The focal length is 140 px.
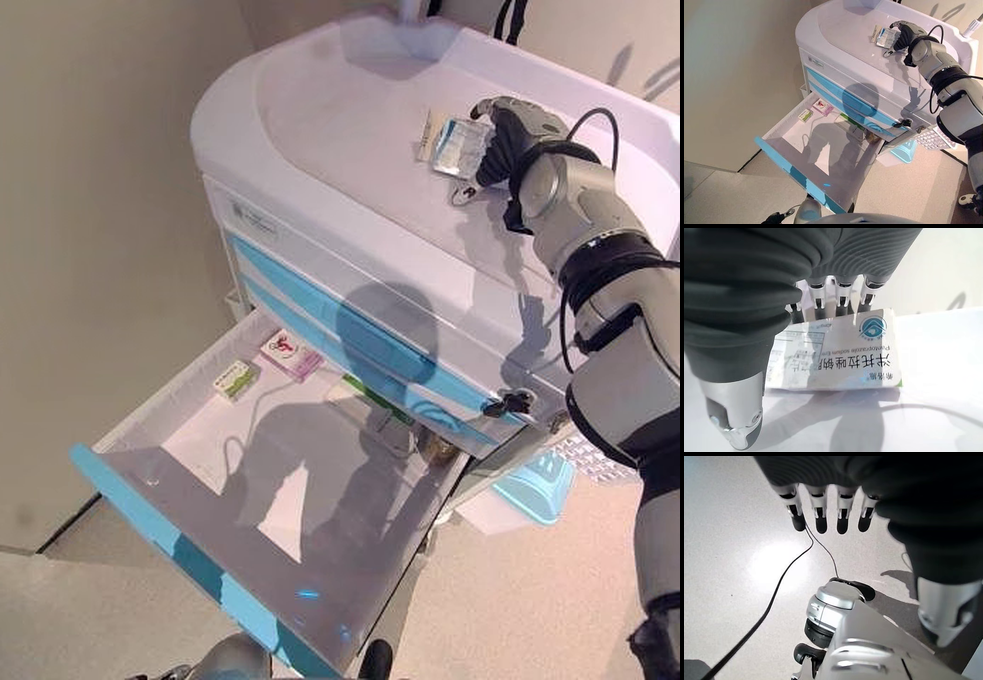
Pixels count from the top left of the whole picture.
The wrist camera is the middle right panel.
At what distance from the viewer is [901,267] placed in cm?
40.1

